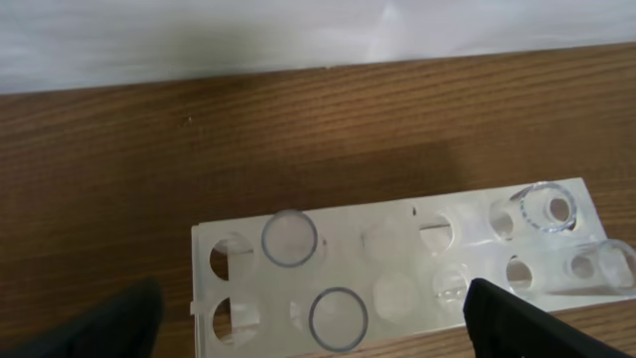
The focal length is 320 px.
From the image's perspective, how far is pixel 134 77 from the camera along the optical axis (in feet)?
0.827

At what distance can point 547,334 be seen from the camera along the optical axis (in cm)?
6.5

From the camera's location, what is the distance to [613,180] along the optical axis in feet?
0.849

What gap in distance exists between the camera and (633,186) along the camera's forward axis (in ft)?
0.848

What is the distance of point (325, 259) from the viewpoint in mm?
135

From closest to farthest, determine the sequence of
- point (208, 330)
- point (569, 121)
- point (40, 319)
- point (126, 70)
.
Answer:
point (208, 330), point (40, 319), point (126, 70), point (569, 121)

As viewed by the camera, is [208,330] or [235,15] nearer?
[208,330]

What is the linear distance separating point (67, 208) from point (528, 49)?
1.318 ft

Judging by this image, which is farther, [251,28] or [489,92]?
[489,92]

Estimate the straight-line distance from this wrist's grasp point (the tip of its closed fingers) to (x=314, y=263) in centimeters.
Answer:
3.8

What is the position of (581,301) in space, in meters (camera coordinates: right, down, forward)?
(0.114, 0.051, 0.134)

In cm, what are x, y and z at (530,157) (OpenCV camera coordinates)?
(17.8, -1.8, 26.0)

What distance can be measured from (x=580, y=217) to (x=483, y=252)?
0.052 m

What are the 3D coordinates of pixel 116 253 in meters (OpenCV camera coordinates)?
(-0.130, 0.049, 0.213)

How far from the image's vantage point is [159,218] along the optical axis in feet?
0.729

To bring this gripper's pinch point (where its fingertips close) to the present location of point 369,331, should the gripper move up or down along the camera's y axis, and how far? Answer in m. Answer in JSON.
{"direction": "down", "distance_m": 0.026}

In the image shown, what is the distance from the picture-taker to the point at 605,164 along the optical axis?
10.37 inches

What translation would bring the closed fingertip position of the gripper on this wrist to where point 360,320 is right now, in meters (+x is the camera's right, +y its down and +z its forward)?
(0.019, 0.022, 0.034)

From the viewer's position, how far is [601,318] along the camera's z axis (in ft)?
0.732

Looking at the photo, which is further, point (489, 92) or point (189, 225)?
point (489, 92)

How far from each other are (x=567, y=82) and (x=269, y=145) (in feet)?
0.899

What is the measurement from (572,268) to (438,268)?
6.0cm

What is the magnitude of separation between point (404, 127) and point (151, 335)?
224mm

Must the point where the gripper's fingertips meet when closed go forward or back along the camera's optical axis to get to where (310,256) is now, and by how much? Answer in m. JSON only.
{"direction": "forward", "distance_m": 0.037}

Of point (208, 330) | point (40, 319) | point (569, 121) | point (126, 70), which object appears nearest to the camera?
point (208, 330)

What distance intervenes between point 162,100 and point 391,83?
7.37 inches

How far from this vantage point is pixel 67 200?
0.222 m
